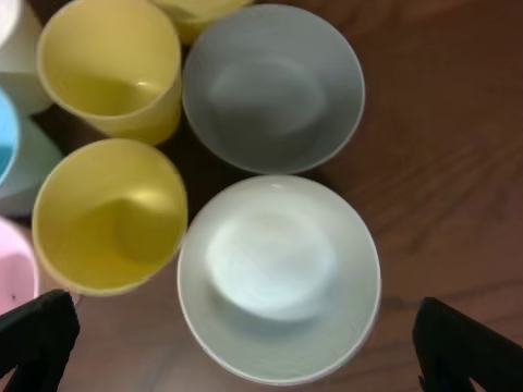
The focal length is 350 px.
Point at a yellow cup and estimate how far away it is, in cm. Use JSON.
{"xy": [110, 205], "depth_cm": 24.1}
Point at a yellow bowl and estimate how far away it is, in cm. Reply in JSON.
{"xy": [191, 23], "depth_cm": 24.1}
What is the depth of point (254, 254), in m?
0.252
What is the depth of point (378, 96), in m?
0.280
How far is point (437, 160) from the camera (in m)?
0.272
